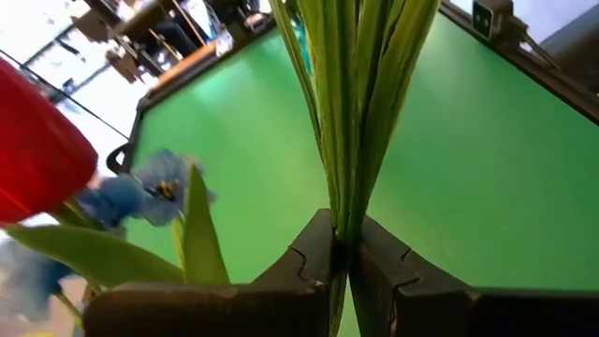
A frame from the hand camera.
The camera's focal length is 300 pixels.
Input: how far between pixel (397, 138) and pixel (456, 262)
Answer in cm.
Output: About 17.8 cm.
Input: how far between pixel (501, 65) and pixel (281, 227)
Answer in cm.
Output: About 36.7 cm.
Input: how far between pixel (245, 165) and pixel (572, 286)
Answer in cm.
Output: About 43.5 cm.
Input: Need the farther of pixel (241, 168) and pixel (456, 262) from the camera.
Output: Pixel (241, 168) is the more distant one.
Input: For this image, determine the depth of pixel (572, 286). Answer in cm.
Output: It's 25.2 cm away.
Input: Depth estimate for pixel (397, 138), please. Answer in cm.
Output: I'd say 41.2 cm.
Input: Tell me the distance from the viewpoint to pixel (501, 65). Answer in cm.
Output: About 40.1 cm from the camera.
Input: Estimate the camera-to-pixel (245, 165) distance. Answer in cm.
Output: 52.2 cm from the camera.
